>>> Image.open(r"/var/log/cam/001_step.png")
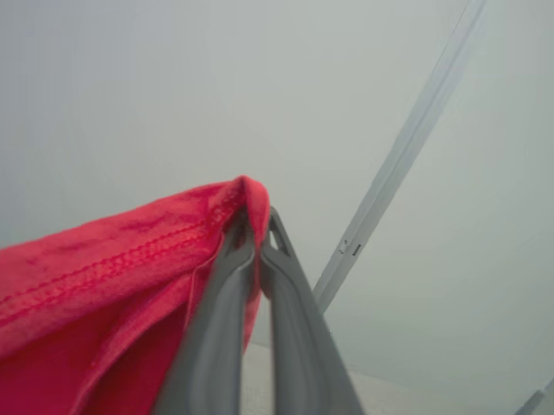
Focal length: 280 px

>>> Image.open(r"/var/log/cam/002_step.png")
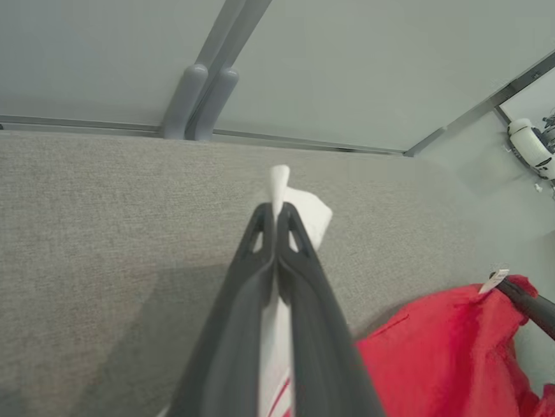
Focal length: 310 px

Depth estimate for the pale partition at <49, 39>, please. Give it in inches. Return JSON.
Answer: {"value_in": 14.5}
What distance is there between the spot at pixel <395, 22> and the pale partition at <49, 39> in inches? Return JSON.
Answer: {"value_in": 22.9}
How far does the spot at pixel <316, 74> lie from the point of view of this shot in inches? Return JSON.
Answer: {"value_in": 25.6}
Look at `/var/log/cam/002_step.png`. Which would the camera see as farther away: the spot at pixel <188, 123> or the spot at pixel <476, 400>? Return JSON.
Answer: {"value": "spot at pixel <188, 123>"}
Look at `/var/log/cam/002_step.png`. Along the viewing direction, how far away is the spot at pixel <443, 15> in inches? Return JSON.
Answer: {"value_in": 24.5}
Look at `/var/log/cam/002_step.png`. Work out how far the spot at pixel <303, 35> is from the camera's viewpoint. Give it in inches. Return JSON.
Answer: {"value_in": 21.2}
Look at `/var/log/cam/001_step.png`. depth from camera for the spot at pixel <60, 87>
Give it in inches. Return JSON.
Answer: {"value_in": 20.7}
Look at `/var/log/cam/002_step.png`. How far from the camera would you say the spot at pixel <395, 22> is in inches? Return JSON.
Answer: {"value_in": 23.2}
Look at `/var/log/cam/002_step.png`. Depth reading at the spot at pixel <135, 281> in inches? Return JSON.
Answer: {"value_in": 6.3}
